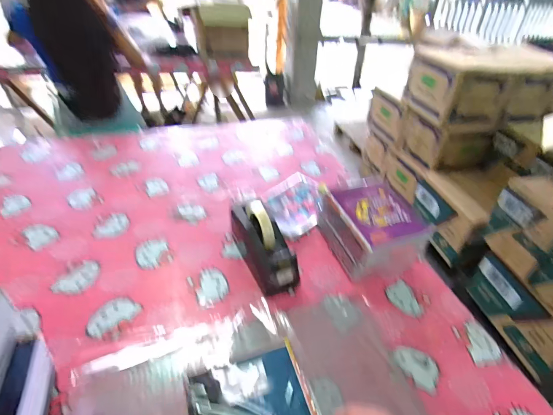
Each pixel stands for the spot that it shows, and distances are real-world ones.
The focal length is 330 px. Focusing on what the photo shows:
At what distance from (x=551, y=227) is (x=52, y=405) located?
4.673 ft

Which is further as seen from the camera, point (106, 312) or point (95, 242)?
point (95, 242)

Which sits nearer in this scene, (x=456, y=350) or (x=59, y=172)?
(x=456, y=350)

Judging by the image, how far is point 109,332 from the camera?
58.1 cm

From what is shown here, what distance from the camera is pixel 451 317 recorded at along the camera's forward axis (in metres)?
0.615

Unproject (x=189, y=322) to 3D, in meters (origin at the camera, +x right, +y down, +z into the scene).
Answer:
(-0.153, 0.207, 0.601)

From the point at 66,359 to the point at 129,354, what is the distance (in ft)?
0.298

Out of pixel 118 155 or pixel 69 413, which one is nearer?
pixel 69 413

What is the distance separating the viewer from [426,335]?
0.585 meters

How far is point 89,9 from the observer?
1560 mm

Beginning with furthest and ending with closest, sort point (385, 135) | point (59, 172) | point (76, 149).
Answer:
1. point (385, 135)
2. point (76, 149)
3. point (59, 172)

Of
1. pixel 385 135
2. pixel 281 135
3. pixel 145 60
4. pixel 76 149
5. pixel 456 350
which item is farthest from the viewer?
pixel 385 135

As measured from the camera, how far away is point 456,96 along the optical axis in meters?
1.602

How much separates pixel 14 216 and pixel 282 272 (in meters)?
0.665

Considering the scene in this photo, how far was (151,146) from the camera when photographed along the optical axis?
1107 mm

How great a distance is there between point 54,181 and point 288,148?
690 millimetres

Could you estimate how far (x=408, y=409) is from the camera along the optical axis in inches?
18.98

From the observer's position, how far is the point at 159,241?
760mm

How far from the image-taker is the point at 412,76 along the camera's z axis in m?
1.854

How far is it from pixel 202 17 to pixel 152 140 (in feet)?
3.324

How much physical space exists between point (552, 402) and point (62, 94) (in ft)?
7.839

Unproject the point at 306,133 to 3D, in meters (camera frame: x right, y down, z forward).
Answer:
(0.120, -0.285, 1.245)

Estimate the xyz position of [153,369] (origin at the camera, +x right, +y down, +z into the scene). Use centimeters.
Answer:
(-19.4, 25.8, 53.7)
